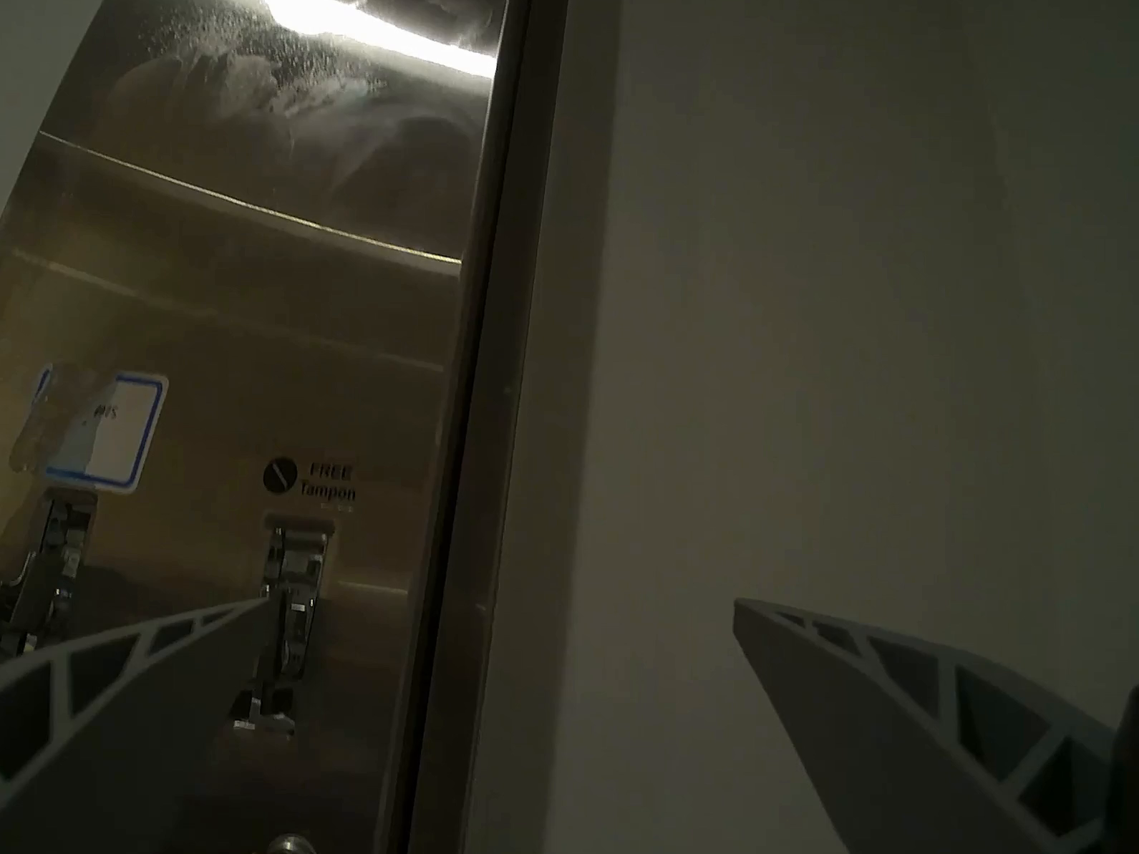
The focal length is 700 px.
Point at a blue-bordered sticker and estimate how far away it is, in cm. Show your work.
Pixel: (104, 445)
Edges: (87, 487), (125, 372)
Apparent size = √((125 - 87)² + (487 - 372)²) = 121 px
Physical size ≈ 5.8 cm
Depth = focal length × physical size / apparent size = 700 × 5.8 / 121 = 33.6 cm
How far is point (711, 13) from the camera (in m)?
0.408
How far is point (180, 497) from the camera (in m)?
0.306
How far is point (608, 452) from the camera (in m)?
0.329
